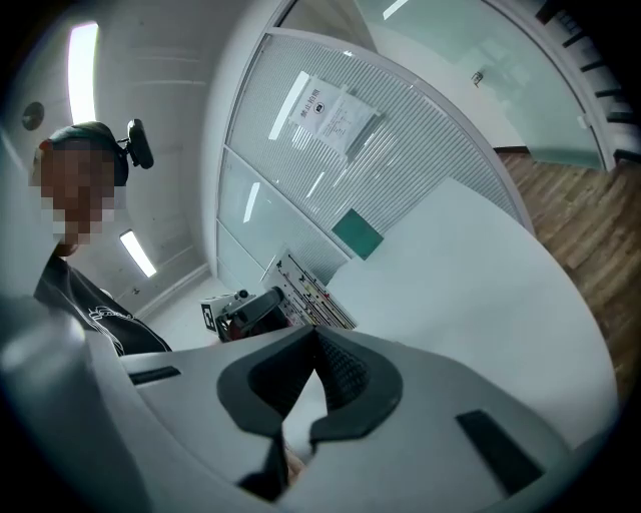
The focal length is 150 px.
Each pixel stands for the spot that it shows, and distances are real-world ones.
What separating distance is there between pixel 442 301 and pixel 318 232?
1027mm

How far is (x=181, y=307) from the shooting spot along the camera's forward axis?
2.847m

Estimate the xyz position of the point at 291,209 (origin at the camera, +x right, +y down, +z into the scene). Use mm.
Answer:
(-233, -373, 1238)

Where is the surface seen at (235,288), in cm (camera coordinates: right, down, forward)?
(-185.4, 75.2, 307.2)

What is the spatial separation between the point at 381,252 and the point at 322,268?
30.49 inches

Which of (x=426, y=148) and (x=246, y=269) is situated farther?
(x=246, y=269)

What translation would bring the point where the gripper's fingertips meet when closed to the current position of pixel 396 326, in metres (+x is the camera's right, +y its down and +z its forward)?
(0.171, 0.102, 0.181)

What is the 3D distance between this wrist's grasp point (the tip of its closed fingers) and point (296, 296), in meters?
0.102

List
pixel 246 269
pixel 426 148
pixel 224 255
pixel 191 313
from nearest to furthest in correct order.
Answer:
pixel 426 148, pixel 246 269, pixel 224 255, pixel 191 313

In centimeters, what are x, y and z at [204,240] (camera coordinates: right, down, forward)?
(-235.5, -27.1, 267.6)

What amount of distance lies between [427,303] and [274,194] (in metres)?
1.307

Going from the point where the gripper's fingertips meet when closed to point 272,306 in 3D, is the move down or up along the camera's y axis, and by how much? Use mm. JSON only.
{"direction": "down", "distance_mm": 23}

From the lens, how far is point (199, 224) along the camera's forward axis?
7.983ft

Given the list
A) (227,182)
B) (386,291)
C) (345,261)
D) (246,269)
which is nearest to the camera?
(386,291)

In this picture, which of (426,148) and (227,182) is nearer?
(426,148)

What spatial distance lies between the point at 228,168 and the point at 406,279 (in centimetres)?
183.4

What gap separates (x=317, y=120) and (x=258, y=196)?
0.871m

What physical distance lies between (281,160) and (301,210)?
42.3cm

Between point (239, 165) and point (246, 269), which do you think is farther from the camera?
point (246, 269)

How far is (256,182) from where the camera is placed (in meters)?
1.269

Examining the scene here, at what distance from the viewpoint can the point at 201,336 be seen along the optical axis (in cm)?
274.9

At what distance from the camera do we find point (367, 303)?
18.78 inches

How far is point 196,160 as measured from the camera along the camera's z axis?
1552mm

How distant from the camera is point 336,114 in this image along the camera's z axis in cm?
68.7

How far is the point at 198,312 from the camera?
298.1cm

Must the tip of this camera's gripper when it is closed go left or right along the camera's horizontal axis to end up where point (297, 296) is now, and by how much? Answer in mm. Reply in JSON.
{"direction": "left", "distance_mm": 23}

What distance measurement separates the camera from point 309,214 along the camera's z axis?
3.857ft
